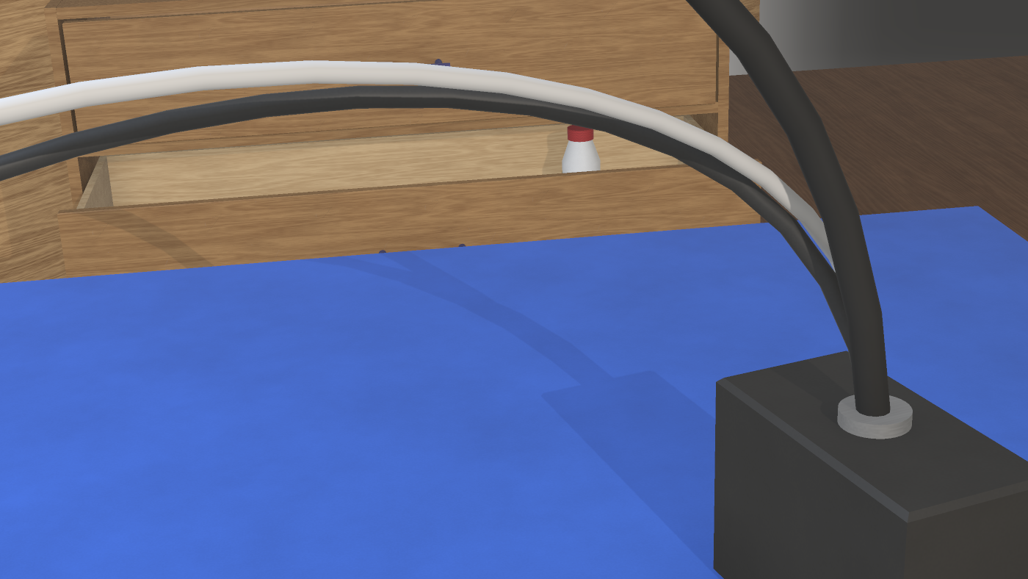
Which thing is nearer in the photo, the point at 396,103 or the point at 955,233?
the point at 396,103

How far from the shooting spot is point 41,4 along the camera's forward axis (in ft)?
9.095

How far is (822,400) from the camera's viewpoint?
51.1 centimetres

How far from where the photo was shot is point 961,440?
480mm

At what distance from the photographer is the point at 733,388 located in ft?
1.720

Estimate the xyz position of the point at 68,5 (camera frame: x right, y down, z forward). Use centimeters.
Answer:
(-47.3, -30.1, 159.7)

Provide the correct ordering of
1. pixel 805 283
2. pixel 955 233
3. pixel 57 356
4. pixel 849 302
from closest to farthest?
1. pixel 849 302
2. pixel 57 356
3. pixel 805 283
4. pixel 955 233

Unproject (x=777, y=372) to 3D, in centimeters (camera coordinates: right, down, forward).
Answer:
(9.3, 2.9, 53.4)

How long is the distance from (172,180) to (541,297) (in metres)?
1.035

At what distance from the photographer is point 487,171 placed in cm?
181.5

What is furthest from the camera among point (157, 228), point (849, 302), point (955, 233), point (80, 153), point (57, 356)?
point (157, 228)

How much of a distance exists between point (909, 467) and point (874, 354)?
0.037m

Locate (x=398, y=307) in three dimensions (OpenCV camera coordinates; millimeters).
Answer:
(-63, 10, 823)

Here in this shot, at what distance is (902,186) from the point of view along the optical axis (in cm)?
342.0

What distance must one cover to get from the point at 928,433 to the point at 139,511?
32.2 cm

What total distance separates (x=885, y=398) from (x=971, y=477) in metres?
0.041

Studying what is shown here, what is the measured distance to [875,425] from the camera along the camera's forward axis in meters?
0.482

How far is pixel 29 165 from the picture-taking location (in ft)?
1.341

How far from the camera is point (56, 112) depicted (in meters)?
0.334

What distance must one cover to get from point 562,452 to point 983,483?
237 mm

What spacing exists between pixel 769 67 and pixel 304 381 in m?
0.370

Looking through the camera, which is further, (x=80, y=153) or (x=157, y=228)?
(x=157, y=228)

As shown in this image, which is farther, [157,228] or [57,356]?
[157,228]
